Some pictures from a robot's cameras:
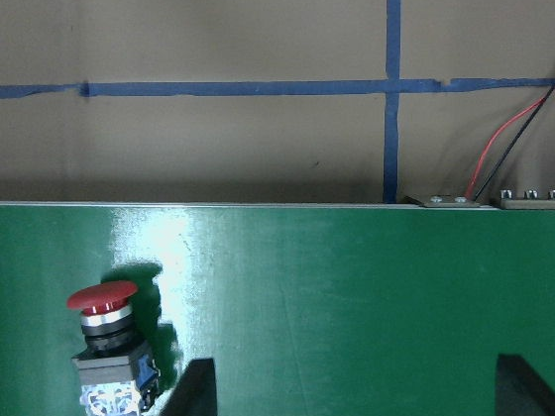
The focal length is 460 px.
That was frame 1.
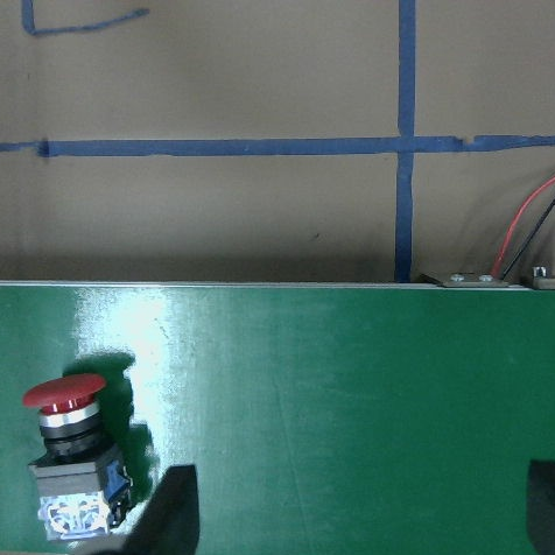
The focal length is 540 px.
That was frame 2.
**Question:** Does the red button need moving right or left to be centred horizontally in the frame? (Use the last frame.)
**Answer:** right

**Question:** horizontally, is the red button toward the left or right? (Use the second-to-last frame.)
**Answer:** left

